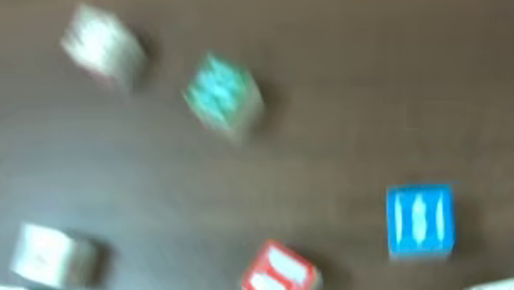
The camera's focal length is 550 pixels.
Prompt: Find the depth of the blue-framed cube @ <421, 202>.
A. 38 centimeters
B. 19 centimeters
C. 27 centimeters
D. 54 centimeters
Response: C. 27 centimeters

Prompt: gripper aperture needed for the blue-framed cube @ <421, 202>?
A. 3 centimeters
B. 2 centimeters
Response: A. 3 centimeters

